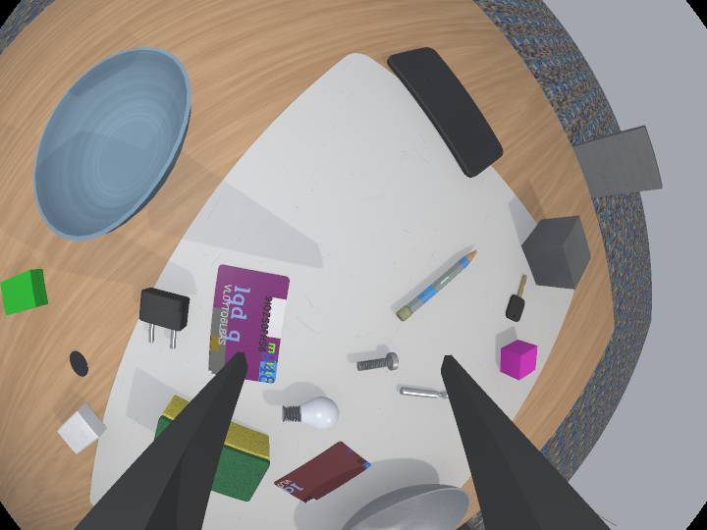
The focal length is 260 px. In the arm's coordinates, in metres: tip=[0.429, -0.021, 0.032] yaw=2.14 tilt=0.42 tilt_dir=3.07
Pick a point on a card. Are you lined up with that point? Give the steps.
Card: pixel (247, 320)
Spot straight below the gripper: (322, 331)
Gap right in the picture ≈ -0.057 m
Gap up in the picture ≈ 0.009 m
Picture right, in the arm's axes = (cos(yaw), sin(yaw)) = (cos(2.14), sin(2.14)) = (-0.539, 0.842)
Picture up, in the arm's axes = (-sin(yaw), cos(yaw)) = (-0.842, -0.539)
Move = gap right × picture right + gap up × picture up = -0.057 × (-0.539, 0.842) + 0.009 × (-0.842, -0.539) = (0.023, -0.053) m
New position = tip + move = (0.429, -0.021) + (0.023, -0.053) = (0.452, -0.074) m
Length of the move = √(0.023² + (-0.053)²) = 0.058 m
Lined up (within 0.02 m)? 0.058 ≥ 0.02, so no
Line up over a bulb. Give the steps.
Bulb: pixel (313, 413)
Spot straight below the gripper: (322, 331)
Gap right in the picture ≈ -0.012 m
Gap up in the picture ≈ -0.059 m
Picture right, in the arm's axes = (cos(yaw), sin(yaw)) = (cos(2.14), sin(2.14)) = (-0.539, 0.842)
Picture up, in the arm's axes = (-sin(yaw), cos(yaw)) = (-0.842, -0.539)
Move = gap right × picture right + gap up × picture up = -0.012 × (-0.539, 0.842) + (-0.059) × (-0.842, -0.539) = (0.056, 0.022) m
New position = tip + move = (0.429, -0.021) + (0.056, 0.022) = (0.485, 0.001) m
Length of the move = √(0.056² + 0.022²) = 0.060 m
Lined up before moving (within 0.02 m)? 0.060 ≥ 0.02, so no
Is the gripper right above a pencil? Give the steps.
Pencil: pixel (435, 287)
Spot straight below the gripper: (322, 331)
Gap right in the picture ≈ 0.093 m
Gap up in the picture ≈ 0.033 m
Picture right, in the arm's axes = (cos(yaw), sin(yaw)) = (cos(2.14), sin(2.14)) = (-0.539, 0.842)
Picture up, in the arm's axes = (-sin(yaw), cos(yaw)) = (-0.842, -0.539)
Move = gap right × picture right + gap up × picture up = 0.093 × (-0.539, 0.842) + 0.033 × (-0.842, -0.539) = (-0.078, 0.061) m
New position = tip + move = (0.429, -0.021) + (-0.078, 0.061) = (0.351, 0.040) m
Length of the move = √((-0.078)² + 0.061²) = 0.099 m
Lined up (within 0.02 m)? 0.099 ≥ 0.02, so no
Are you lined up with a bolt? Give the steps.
Bolt: pixel (380, 362)
Spot straight below the gripper: (322, 331)
Gap right in the picture ≈ 0.044 m
Gap up in the picture ≈ -0.027 m
Picture right, in the arm's axes = (cos(yaw), sin(yaw)) = (cos(2.14), sin(2.14)) = (-0.539, 0.842)
Picture up, in the arm's axes = (-sin(yaw), cos(yaw)) = (-0.842, -0.539)
Move = gap right × picture right + gap up × picture up = 0.044 × (-0.539, 0.842) + (-0.027) × (-0.842, -0.539) = (-0.001, 0.052) m
New position = tip + move = (0.429, -0.021) + (-0.001, 0.052) = (0.428, 0.031) m
Length of the move = √((-0.001)² + 0.052²) = 0.052 m
Lined up (within 0.02 m)? 0.052 ≥ 0.02, so no
